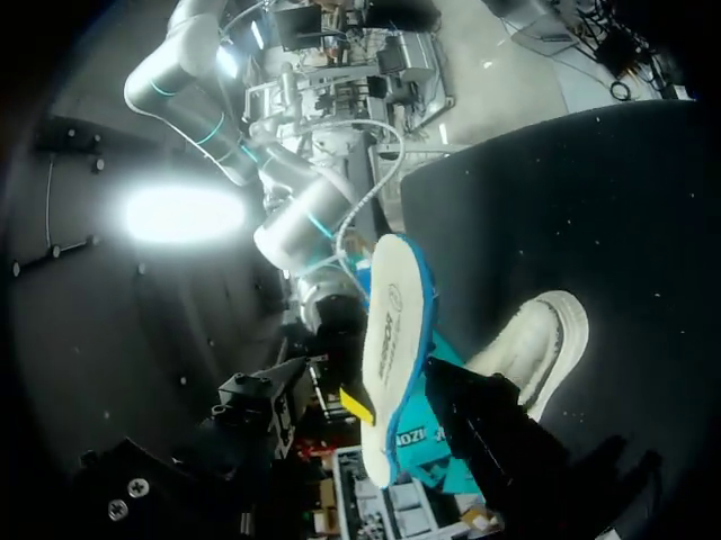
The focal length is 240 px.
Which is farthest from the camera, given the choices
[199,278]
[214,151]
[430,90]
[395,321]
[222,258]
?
[222,258]

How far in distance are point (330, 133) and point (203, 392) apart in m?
4.801

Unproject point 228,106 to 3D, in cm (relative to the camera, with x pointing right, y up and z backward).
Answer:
(-32.2, 39.6, -37.0)

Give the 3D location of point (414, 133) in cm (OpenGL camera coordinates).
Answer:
(47.6, 148.7, -209.5)

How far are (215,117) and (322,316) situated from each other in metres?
0.489

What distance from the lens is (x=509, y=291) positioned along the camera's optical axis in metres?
0.267

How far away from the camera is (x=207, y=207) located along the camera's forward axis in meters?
2.755

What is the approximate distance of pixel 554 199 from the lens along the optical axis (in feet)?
0.544

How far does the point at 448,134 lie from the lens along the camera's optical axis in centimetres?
150.3

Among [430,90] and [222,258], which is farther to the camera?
[222,258]

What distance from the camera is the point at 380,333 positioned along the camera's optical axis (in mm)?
139

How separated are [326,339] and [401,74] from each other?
191.5 cm

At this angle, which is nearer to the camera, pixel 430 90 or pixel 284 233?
pixel 284 233

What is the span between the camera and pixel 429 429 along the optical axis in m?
0.402

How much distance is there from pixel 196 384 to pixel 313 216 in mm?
3376

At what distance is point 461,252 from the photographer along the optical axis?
0.386 meters

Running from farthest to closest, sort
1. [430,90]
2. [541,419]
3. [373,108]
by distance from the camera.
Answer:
[373,108], [430,90], [541,419]

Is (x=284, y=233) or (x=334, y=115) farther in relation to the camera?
(x=334, y=115)

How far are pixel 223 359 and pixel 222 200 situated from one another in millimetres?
2587

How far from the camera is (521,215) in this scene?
222 mm

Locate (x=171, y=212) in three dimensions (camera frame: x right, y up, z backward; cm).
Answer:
(-223.2, 74.8, -194.9)

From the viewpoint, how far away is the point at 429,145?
3.940 ft

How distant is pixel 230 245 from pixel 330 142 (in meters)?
2.866
